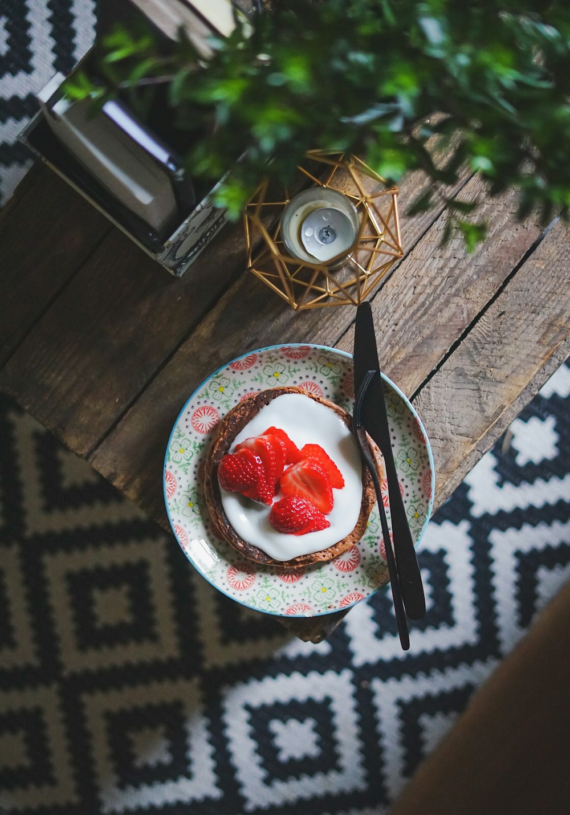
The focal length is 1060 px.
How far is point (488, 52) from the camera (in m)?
0.491
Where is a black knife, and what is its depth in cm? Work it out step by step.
Position in the image: (386, 447)
Endpoints: (359, 307), (418, 618)
Size in pixels = √((418 - 359)² + (618 - 307)²) = 317 px
Real size ≈ 22.0 cm
Distance from the camera = focal length × real size / size in pixels = 1060 × 22.0 / 317 = 73.6 cm
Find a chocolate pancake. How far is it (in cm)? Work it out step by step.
Position in the image: (225, 445)
Endpoints: (220, 423), (342, 550)
Size in pixels = √((342 - 220)² + (550 - 423)²) = 176 px
Real size ≈ 12.6 cm
Distance from the camera = focal length × real size / size in pixels = 1060 × 12.6 / 176 = 75.9 cm
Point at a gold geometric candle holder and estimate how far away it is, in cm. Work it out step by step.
Position in the image: (337, 271)
Endpoints: (263, 282), (395, 187)
Size in pixels = √((395 - 263)² + (282 - 187)²) = 163 px
Real size ≈ 11.7 cm
Distance from the camera = focal length × real size / size in pixels = 1060 × 11.7 / 163 = 76.1 cm
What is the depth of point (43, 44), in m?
1.000
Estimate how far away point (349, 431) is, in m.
0.753
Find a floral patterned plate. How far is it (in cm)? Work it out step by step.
Position in the image: (274, 579)
Endpoints: (264, 350), (313, 614)
Size in pixels = √((313 - 264)² + (614 - 350)²) = 269 px
Real size ≈ 19.4 cm
Distance from the camera = focal length × real size / size in pixels = 1060 × 19.4 / 269 = 76.4 cm
